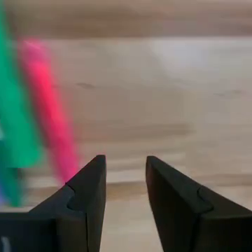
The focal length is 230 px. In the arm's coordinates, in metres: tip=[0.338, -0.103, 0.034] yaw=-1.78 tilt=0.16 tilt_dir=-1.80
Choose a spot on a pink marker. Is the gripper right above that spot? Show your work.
Pink marker: at (50, 105)
Where the gripper would land: (116, 140)
Error right in the picture: about -0.038 m
Error up in the picture: about 0.026 m
Picture right, in the arm's axes = (cos(yaw), sin(yaw)) = (cos(-1.78), sin(-1.78)) = (-0.208, -0.978)
Picture up, in the arm's axes = (-sin(yaw), cos(yaw)) = (0.978, -0.208)
Move = error right * picture right + error up * picture up = -0.038 * (-0.208, -0.978) + 0.026 * (0.978, -0.208) = (0.033, 0.032) m
Target = tip + move = (0.338, -0.103) + (0.033, 0.032) = (0.371, -0.071) m
Distance to move = sqrt(0.033^2 + 0.032^2) = 0.046 m
Lined up (within 0.02 m)? 0.046 >= 0.02, so no
